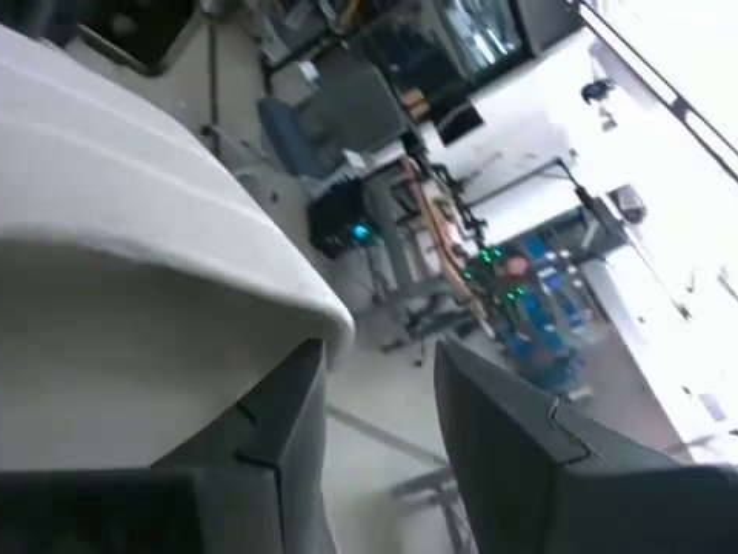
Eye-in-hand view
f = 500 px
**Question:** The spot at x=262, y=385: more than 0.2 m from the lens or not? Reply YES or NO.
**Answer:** NO.

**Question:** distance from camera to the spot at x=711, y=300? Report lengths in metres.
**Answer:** About 4.32 m.

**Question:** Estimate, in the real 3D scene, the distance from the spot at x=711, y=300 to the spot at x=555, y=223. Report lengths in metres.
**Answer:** About 1.42 m.

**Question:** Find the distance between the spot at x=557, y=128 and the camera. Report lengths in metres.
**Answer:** About 5.03 m.

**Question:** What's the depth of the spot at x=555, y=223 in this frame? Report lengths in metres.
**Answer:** About 4.44 m.

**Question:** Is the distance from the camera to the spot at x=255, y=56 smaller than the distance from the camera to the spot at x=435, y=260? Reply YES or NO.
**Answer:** NO.

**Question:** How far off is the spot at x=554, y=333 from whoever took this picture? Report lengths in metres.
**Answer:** About 4.95 m.

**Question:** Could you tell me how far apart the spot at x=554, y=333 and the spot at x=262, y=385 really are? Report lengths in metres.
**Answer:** About 5.22 m.

